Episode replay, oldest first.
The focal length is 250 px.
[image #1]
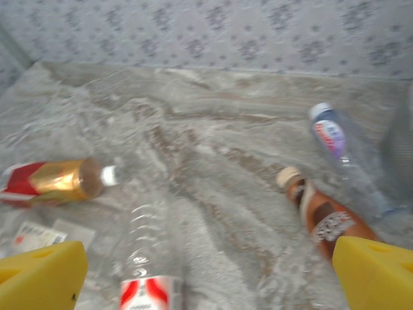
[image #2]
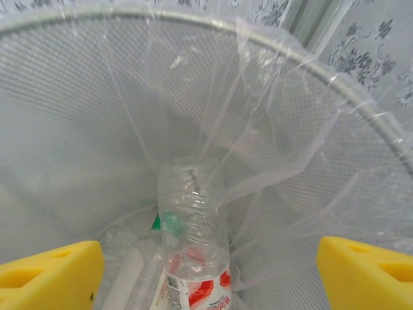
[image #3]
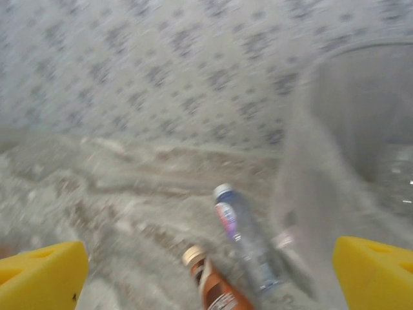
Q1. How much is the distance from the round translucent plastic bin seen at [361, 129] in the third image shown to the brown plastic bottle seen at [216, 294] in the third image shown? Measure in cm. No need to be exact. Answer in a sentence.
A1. It comes to 30 cm.

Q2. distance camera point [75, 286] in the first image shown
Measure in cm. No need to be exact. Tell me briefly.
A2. About 9 cm from the camera.

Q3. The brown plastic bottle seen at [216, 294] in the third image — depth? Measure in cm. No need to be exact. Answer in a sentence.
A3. Its depth is about 33 cm.

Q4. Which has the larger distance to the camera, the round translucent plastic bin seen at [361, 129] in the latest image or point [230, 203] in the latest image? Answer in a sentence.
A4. It's point [230, 203] in the latest image.

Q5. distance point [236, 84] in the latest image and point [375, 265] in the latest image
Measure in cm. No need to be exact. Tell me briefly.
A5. Around 41 cm.

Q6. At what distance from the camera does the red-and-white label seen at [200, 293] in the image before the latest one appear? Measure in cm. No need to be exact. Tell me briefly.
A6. Looks like 24 cm.

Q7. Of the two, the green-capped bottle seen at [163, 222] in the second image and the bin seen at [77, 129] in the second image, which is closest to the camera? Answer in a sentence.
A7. The bin is closer to the camera.

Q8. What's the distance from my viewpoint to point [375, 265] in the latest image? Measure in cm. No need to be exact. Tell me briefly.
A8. Depth: 7 cm.

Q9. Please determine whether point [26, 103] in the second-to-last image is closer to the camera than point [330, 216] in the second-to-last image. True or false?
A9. true

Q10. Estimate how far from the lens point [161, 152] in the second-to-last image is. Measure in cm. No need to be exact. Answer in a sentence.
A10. I'd say 24 cm.

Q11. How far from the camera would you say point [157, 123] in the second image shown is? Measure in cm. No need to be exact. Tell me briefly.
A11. 22 cm from the camera.

